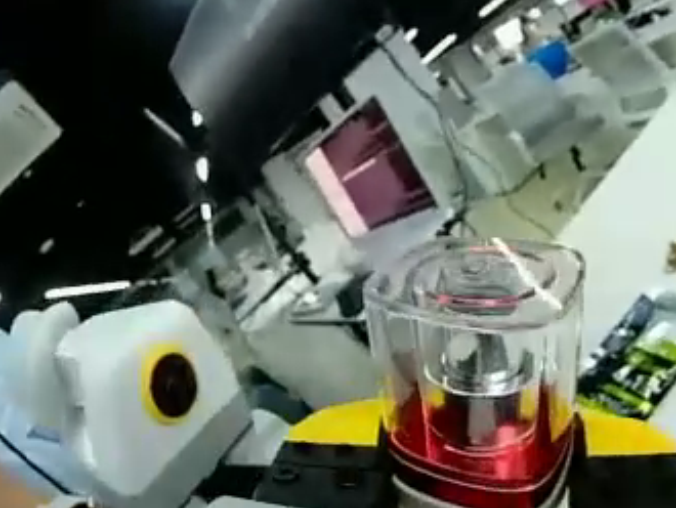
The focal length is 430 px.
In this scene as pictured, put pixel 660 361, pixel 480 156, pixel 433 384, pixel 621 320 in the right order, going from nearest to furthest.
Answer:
pixel 433 384
pixel 660 361
pixel 621 320
pixel 480 156

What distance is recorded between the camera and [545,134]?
2.361m

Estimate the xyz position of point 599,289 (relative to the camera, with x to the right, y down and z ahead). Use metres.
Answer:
(0.311, 0.050, 0.455)

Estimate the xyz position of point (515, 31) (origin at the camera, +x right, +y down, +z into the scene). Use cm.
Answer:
(198.7, -268.1, 438.5)

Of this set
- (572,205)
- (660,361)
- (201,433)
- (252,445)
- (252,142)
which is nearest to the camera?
(201,433)

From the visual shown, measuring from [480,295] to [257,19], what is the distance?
74.6 centimetres

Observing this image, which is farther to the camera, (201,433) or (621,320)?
(621,320)

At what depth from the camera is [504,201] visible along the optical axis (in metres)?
3.421

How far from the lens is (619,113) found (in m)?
1.726

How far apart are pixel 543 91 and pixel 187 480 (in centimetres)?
287.0

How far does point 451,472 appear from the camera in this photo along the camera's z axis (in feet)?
0.268

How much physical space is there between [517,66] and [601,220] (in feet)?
7.893

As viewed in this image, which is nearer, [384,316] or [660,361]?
[384,316]

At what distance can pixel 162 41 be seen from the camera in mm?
2704

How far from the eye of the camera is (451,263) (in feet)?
0.279

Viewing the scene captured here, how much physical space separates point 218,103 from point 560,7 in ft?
16.604

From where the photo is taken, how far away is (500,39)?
14.701 feet

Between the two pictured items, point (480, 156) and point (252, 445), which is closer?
point (252, 445)

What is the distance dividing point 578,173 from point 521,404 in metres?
2.804

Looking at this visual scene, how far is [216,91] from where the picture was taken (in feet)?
2.891

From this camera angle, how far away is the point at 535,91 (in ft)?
7.968

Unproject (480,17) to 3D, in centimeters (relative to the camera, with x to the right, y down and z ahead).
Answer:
(157.6, -288.1, 449.9)

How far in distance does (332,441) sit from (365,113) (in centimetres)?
68.8
